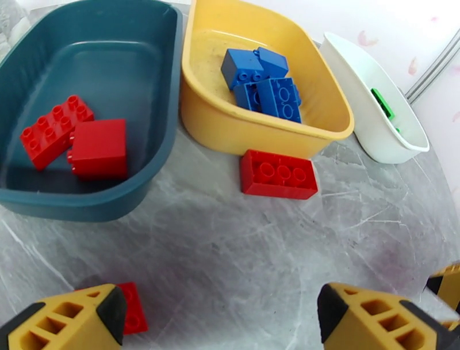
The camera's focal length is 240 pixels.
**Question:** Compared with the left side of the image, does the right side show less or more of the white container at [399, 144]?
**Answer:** more

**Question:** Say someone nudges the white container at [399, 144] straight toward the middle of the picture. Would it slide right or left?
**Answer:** left

